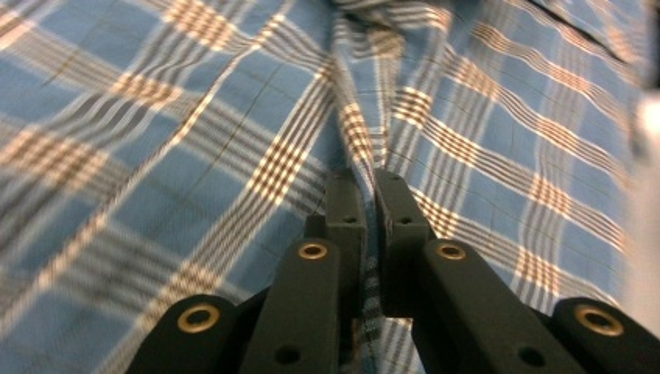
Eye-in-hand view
**Question:** Depth estimate for the spot at [411, 245], please.
**Answer:** roughly 3.0 in

